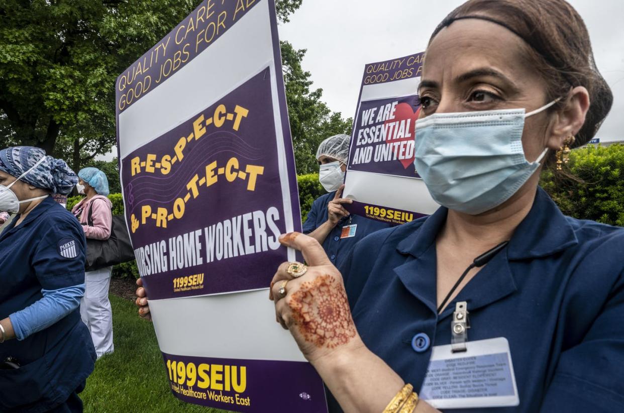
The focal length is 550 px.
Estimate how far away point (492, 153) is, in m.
0.596
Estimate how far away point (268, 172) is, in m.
0.628
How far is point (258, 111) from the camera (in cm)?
64.1
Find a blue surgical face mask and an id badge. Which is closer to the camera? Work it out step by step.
Blue surgical face mask: pixel (474, 158), depth ≈ 61.0 cm
Id badge: pixel (472, 377), depth ≈ 51.4 cm
Comparison: 51.4 < 61.0
Answer: id badge
